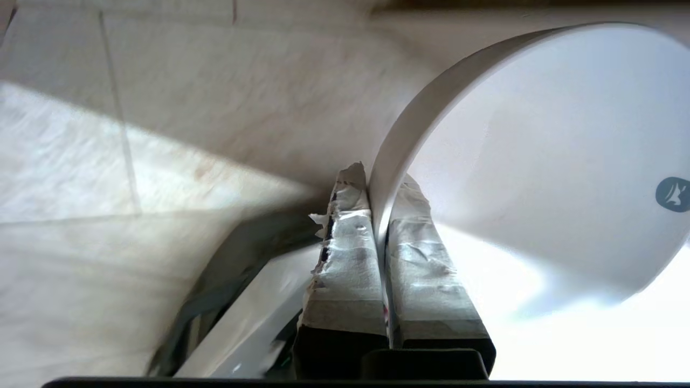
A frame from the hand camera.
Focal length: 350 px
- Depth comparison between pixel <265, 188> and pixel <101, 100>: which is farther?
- pixel <265, 188>
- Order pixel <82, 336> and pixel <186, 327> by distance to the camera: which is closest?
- pixel <186, 327>
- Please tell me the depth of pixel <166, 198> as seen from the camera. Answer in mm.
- around 630 mm
